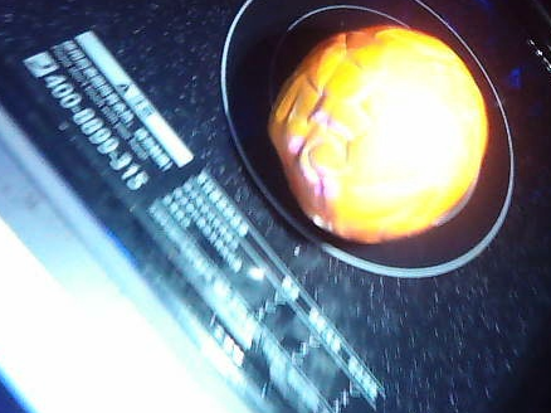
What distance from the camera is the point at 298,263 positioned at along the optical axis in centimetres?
22.6

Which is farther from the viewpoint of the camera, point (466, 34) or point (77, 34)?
point (466, 34)

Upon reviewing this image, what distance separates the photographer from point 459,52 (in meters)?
0.319

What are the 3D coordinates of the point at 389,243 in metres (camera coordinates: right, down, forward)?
(0.050, 0.016, 0.249)

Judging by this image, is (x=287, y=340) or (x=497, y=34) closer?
(x=287, y=340)

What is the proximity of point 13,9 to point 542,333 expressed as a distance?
0.262 m

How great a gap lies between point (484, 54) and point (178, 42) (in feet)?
0.591

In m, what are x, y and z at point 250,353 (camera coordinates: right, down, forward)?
(-0.009, 0.053, 0.206)

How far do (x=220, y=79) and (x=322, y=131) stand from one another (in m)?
0.077

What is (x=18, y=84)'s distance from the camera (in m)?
0.212

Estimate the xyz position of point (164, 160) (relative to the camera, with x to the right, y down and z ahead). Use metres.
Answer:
(-0.042, -0.017, 0.220)

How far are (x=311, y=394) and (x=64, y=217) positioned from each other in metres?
0.107

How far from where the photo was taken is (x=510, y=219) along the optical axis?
28.4cm

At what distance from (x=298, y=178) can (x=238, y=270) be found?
4.4 centimetres

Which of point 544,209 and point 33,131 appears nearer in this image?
point 33,131

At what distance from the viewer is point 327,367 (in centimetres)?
21.6

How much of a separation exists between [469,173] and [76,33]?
15.6 centimetres

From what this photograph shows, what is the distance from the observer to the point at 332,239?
236 mm

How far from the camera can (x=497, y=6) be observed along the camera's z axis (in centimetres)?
34.7

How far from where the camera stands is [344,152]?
181 millimetres

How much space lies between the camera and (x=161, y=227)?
0.210 m
